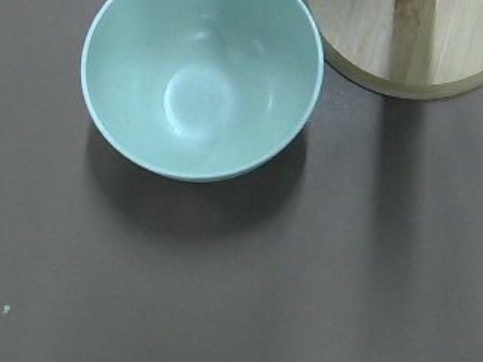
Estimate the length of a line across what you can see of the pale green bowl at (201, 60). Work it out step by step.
True span ≈ 13.2 cm
Edge pixels: (82, 68), (322, 68)
Span in pixels = 322 − 82 = 240 px
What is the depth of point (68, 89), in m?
0.451
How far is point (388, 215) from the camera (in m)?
0.417
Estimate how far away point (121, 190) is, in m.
0.432
